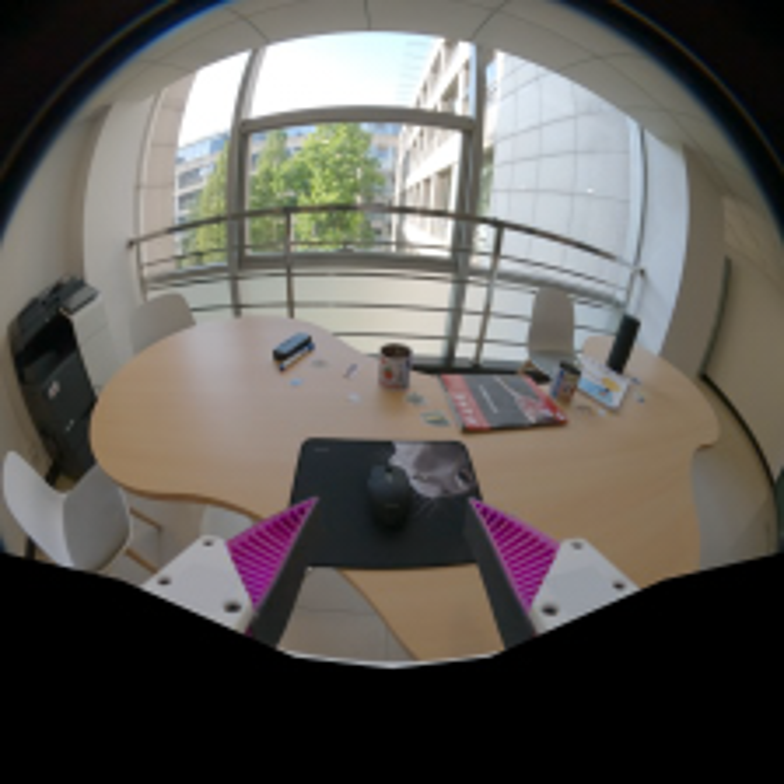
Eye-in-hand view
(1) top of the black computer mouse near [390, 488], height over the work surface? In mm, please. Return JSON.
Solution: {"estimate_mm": 42}
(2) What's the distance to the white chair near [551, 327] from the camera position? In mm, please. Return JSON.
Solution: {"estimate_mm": 1579}
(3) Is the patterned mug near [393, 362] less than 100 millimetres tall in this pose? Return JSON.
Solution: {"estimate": true}
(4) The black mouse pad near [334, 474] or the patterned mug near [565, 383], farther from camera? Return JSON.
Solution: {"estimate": "patterned mug"}
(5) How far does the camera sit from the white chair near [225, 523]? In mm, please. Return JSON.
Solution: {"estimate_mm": 1106}
